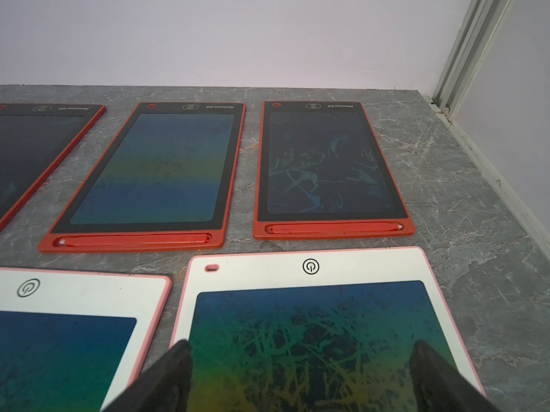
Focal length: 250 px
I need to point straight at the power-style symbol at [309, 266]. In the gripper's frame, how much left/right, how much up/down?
Move 0.8 cm right and 3.3 cm down.
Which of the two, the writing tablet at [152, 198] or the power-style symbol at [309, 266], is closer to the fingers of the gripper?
The closer one is the power-style symbol.
